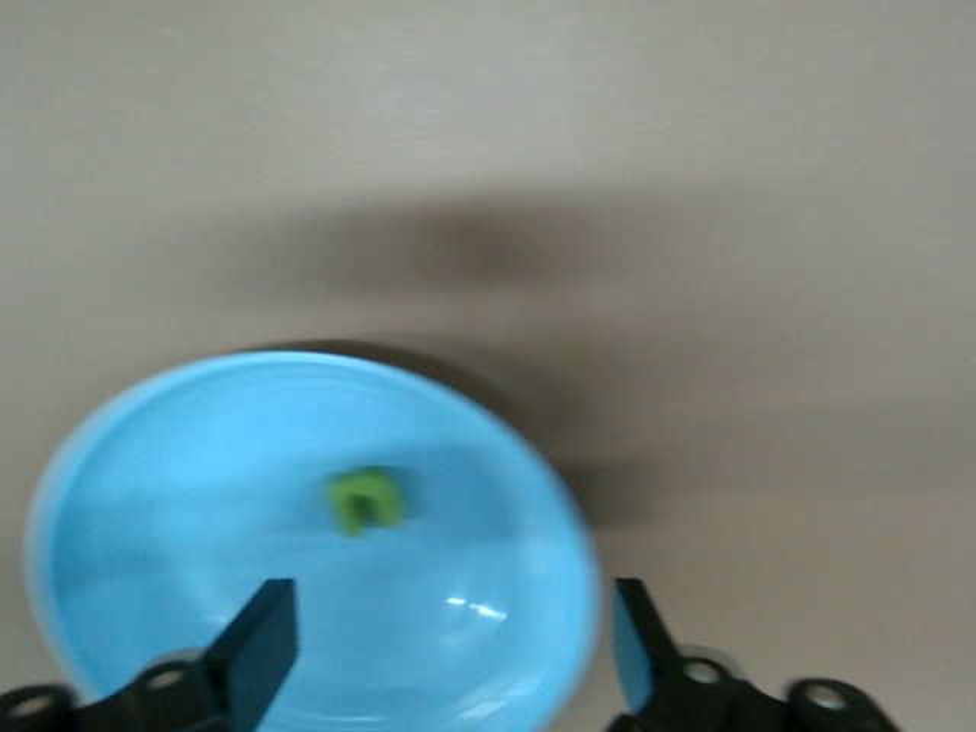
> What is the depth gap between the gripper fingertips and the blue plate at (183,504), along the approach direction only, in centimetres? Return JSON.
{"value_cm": 5.4}
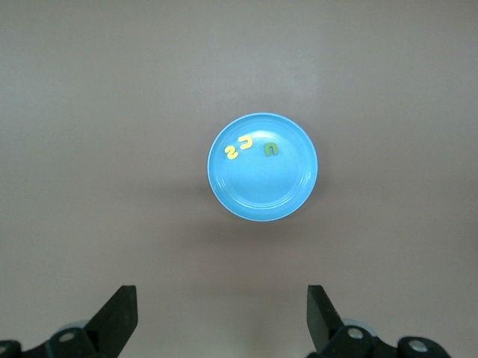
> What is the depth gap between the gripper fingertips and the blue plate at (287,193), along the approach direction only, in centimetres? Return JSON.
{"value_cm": 38.0}
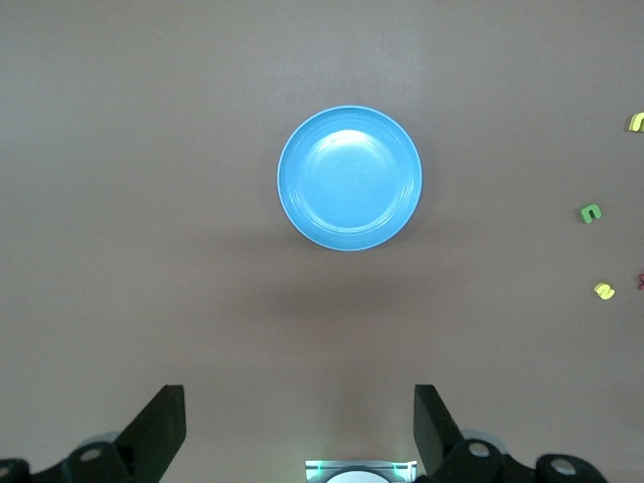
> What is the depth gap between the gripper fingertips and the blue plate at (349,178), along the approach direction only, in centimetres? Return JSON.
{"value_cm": 39.8}
